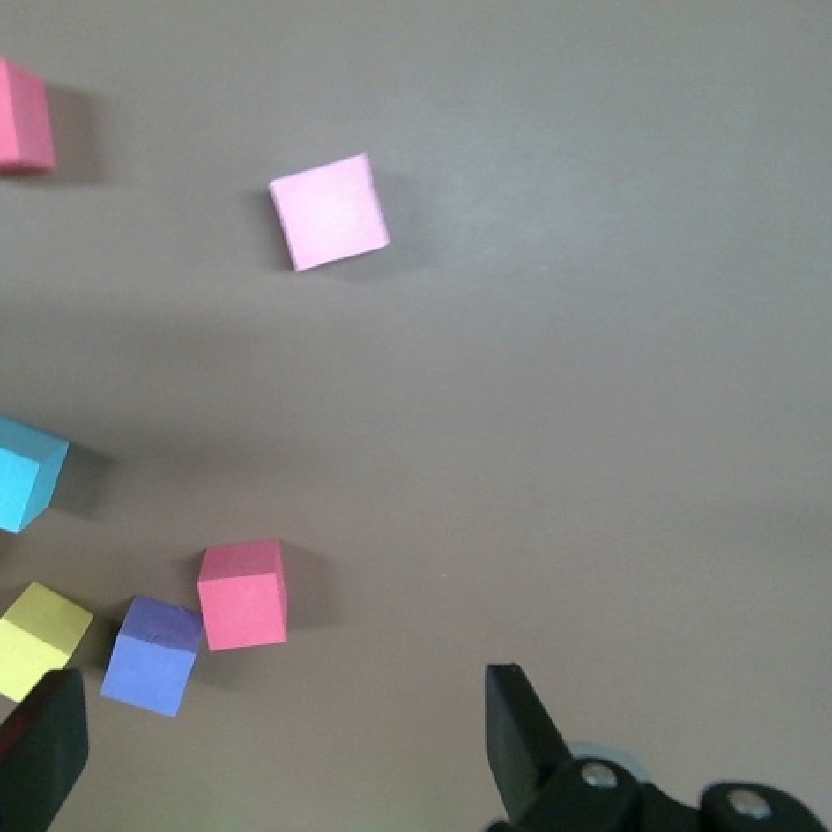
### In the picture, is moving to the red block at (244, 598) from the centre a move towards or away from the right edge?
Away from.

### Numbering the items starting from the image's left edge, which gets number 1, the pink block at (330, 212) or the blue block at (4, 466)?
The blue block.

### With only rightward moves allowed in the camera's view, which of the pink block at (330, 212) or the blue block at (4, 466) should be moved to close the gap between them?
The blue block.

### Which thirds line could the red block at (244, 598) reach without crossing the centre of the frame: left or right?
Left.

